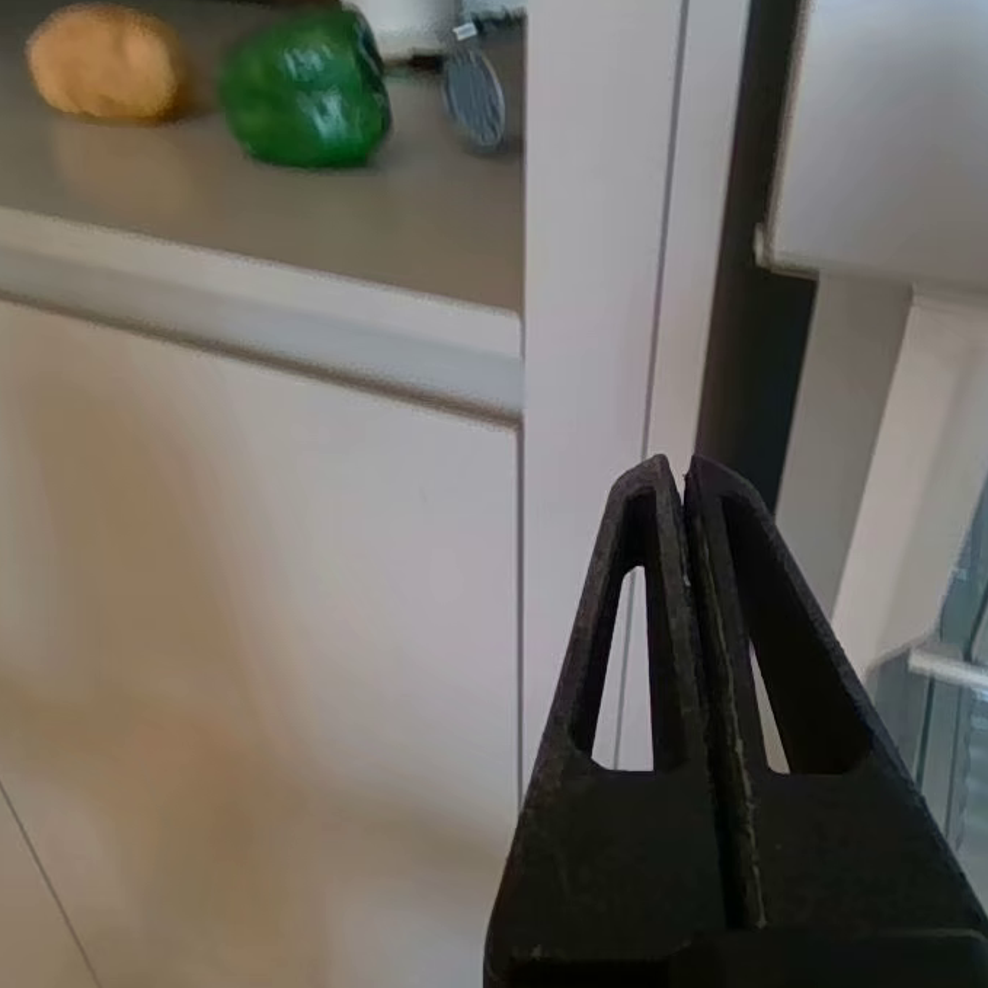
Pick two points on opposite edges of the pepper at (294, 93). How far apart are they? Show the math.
Physical span ≈ 7.8 cm
Edges: (221, 105), (382, 79)
Span in the image = √((382 − 221)² + (105 − 79)²) = 163 px
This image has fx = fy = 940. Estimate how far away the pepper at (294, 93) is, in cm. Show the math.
Depth = focal length × physical span ÷ span in the image = 940 × 7.8 ÷ 163 = 45.0 cm
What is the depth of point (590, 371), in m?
0.338
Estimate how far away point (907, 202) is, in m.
0.190
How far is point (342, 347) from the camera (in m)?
0.377
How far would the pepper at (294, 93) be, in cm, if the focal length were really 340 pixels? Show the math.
Depth = focal length × physical span ÷ span in the image = 340 × 7.8 ÷ 163 = 16.3 cm
